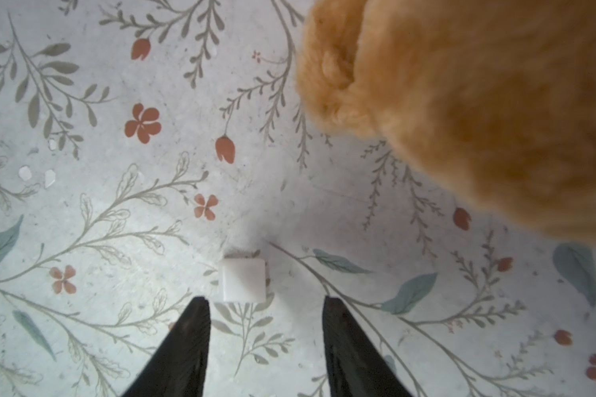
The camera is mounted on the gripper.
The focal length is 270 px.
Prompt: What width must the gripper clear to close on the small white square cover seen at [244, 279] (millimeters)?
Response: That'd be about 21 mm.

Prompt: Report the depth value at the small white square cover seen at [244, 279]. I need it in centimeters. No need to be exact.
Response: 12 cm or so.

